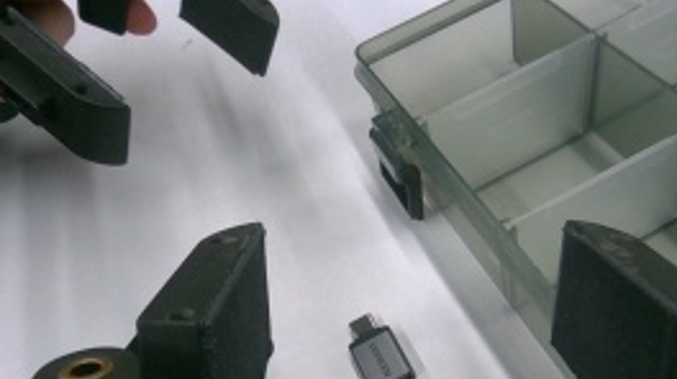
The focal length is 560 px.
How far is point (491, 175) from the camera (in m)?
0.198
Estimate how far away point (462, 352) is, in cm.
16.9
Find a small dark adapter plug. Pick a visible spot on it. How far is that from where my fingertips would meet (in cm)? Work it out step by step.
Where the fingertips would meet: pixel (417, 308), depth ≈ 11.2 cm
Small dark adapter plug: pixel (383, 367), depth ≈ 16.5 cm
Forward = object depth − fingertip depth = 16.5 − 11.2 = 5.3 cm
Right of the fingertips ≈ -0.6 cm
Down from the fingertips ≈ 2.0 cm
Straight-line distance = √(forward² + right² + down²) = √(5.3² + (-0.6)² + 2.0²) = 5.7 cm
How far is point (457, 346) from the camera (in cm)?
17.1
